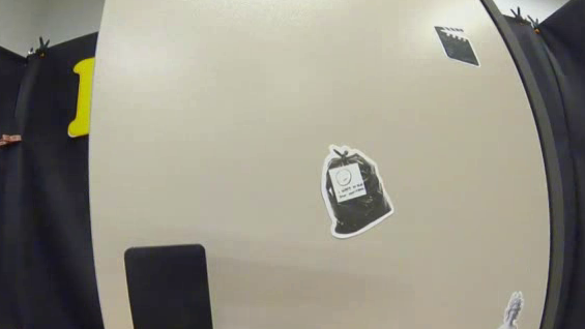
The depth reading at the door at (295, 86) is 182 mm.
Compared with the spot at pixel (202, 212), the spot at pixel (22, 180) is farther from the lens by 574 mm.
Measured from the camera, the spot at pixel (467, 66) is 228 mm away.
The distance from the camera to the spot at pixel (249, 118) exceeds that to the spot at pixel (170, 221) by 23 mm.
